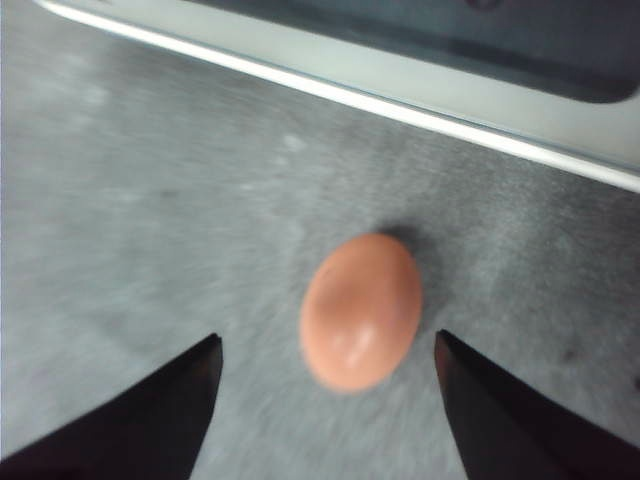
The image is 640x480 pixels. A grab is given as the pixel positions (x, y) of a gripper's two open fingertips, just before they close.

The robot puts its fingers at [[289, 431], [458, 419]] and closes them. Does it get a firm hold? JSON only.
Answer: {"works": false, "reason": "misses"}

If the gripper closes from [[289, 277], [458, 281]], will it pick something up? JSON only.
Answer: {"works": true}

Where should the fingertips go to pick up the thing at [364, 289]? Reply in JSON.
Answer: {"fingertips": [[289, 310], [452, 309]]}

